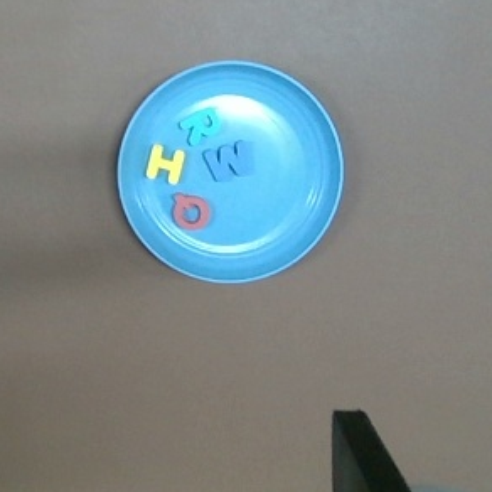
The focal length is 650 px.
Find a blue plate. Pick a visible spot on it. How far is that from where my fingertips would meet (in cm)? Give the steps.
Where the fingertips would meet: pixel (142, 422), depth ≈ 16.4 cm
Blue plate: pixel (233, 152), depth ≈ 58.3 cm
Forward = object depth − fingertip depth = 58.3 − 16.4 = 41.9 cm
Right of the fingertips ≈ 5.3 cm
Down from the fingertips ≈ -8.8 cm
Distance = √(forward² + right² + down²) = √(41.9² + 5.3² + (-8.8)²) = 43.1 cm
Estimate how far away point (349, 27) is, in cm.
57.2
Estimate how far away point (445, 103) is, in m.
0.584
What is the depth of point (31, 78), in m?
0.579
